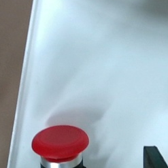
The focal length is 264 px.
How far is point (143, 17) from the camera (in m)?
0.192
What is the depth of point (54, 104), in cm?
20.0
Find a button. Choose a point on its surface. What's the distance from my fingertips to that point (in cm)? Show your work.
Where the fingertips would meet: at (65, 152), depth ≈ 16.4 cm
Button: at (60, 142), depth ≈ 18.2 cm
Forward = object depth − fingertip depth = 18.2 − 16.4 = 1.8 cm
Right of the fingertips ≈ -0.5 cm
Down from the fingertips ≈ 0.0 cm
Total distance = √(forward² + right² + down²) = √(1.8² + (-0.5)² + 0.0²) = 1.9 cm
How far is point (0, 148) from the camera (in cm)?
36.1
